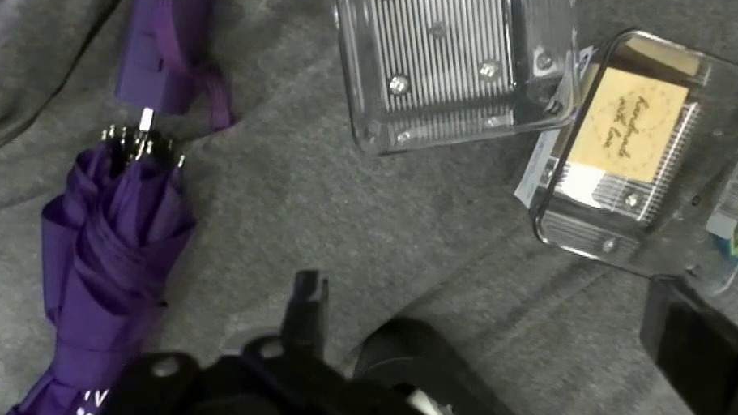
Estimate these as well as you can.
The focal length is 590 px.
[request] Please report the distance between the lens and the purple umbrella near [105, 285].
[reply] approximately 31.4 centimeters
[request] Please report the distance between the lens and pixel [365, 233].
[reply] approximately 36.9 centimeters
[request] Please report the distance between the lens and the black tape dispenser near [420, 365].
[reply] approximately 33.1 centimeters
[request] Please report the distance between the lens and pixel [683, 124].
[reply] approximately 34.1 centimeters
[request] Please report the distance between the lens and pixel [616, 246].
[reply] approximately 36.8 centimeters
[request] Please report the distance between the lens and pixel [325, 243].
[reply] approximately 37.1 centimeters
